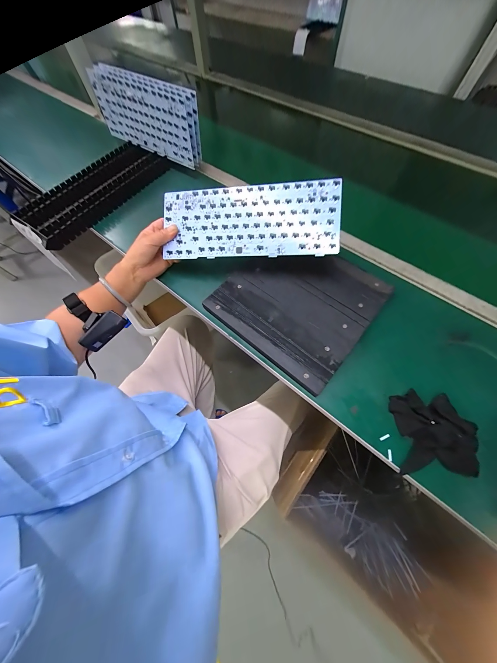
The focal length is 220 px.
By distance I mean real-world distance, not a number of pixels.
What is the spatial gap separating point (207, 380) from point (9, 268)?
163.4 centimetres

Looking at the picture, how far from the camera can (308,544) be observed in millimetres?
750

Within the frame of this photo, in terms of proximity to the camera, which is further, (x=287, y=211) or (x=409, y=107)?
(x=409, y=107)

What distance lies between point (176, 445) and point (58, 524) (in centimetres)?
17.9

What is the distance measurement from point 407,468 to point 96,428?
15.13 inches

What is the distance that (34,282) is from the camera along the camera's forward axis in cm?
143.6

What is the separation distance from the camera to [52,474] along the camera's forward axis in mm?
163

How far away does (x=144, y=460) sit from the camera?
24.2 cm

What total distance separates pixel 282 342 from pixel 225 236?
8.39 inches

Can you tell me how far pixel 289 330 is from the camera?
0.374 metres

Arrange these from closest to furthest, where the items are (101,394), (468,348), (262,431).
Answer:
(101,394)
(468,348)
(262,431)

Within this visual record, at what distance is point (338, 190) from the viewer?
0.366 metres

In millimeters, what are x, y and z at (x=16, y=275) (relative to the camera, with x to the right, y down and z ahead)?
(-1454, -351, 1408)

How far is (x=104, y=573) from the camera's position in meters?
0.152

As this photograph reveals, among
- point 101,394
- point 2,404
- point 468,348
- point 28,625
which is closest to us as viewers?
point 28,625

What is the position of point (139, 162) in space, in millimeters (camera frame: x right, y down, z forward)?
(-272, -422, 558)

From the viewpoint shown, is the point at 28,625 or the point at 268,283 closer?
the point at 28,625

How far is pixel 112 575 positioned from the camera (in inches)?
6.11

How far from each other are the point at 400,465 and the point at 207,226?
0.474 metres

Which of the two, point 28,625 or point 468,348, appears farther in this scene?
point 468,348

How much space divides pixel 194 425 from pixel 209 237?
354 millimetres

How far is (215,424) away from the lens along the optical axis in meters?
0.532

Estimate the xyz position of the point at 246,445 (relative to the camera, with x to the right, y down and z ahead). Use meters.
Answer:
(-0.004, 0.245, 0.482)
